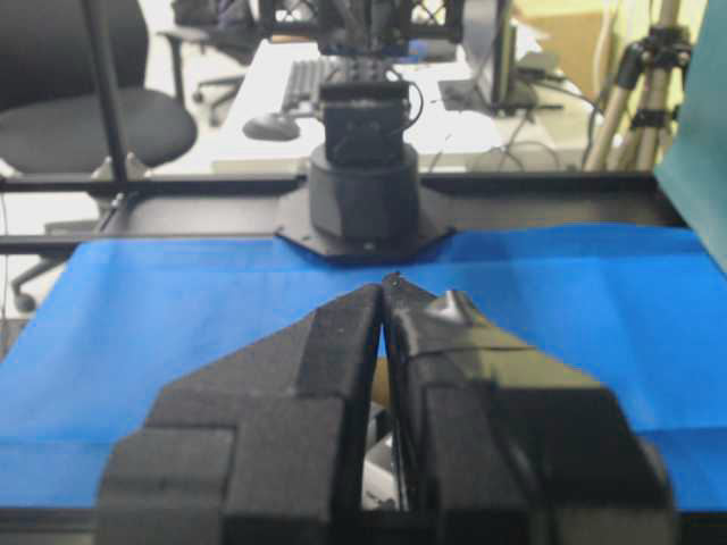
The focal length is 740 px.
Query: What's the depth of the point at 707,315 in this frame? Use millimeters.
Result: 687 mm
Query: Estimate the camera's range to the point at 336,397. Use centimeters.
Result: 8.9 cm
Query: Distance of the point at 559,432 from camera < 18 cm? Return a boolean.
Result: true
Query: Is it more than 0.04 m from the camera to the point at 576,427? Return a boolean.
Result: true
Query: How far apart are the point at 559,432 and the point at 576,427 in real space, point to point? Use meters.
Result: 0.002 m
